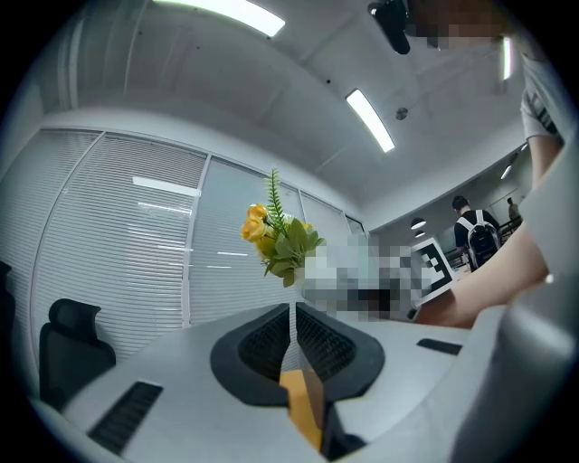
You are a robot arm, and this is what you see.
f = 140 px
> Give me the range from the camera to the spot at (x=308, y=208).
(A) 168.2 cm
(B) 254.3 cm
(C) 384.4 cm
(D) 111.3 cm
(A)
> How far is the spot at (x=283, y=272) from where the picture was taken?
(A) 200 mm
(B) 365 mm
(A)
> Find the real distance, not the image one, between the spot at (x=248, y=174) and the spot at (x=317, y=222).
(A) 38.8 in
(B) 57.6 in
(A)
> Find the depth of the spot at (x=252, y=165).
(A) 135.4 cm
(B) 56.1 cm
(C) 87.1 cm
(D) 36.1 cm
(A)
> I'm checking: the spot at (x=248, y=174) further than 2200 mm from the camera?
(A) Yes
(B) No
(B)
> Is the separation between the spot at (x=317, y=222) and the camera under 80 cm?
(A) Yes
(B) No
(B)
